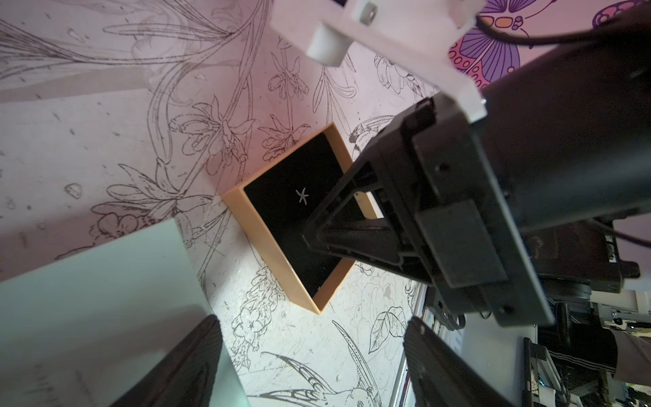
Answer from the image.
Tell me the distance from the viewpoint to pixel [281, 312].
6.3 inches.
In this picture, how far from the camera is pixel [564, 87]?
2.7 inches.
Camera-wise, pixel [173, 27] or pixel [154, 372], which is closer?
Pixel [154, 372].
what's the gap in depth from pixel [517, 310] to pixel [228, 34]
3.6 inches.
